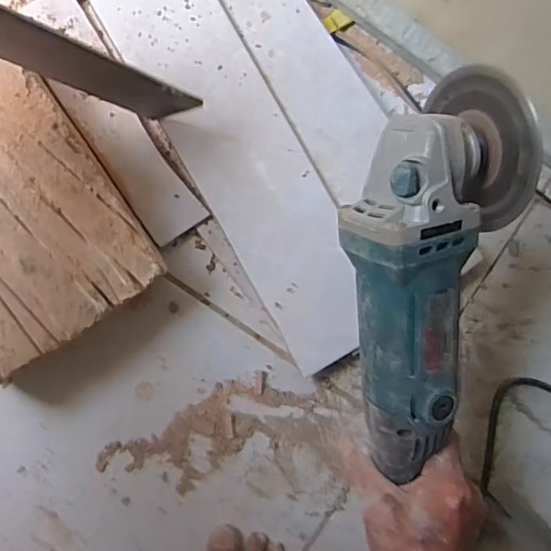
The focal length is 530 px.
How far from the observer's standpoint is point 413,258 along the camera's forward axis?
11.86 inches

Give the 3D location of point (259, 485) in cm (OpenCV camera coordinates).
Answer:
(-1.7, 20.6, 53.1)

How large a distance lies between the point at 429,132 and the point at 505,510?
0.44 m

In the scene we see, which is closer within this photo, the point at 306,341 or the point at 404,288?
the point at 404,288

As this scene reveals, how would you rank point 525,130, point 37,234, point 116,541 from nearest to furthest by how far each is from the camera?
point 525,130 → point 37,234 → point 116,541

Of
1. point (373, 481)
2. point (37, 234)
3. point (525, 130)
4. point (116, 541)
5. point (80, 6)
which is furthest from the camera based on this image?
point (116, 541)

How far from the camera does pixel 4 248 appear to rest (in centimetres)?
42.0

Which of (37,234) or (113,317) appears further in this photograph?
(113,317)

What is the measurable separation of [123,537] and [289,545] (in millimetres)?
163

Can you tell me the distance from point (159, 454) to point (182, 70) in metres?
0.36

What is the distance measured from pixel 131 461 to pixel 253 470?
12.0 cm

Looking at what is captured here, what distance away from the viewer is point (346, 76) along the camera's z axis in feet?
1.65

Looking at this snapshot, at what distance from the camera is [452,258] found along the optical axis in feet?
1.04

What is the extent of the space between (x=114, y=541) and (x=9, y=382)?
0.612ft

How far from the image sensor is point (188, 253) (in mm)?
515

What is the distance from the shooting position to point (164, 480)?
51.9cm

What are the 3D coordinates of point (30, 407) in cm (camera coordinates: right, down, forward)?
(-23.5, 12.6, 49.9)

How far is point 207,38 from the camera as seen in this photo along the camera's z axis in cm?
47.2

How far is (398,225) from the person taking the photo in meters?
0.30

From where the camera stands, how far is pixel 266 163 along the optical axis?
1.567ft

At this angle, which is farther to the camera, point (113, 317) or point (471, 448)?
point (471, 448)

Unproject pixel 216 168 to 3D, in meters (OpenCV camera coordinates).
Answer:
(-0.054, -0.097, 0.475)

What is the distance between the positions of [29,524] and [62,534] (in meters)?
0.03
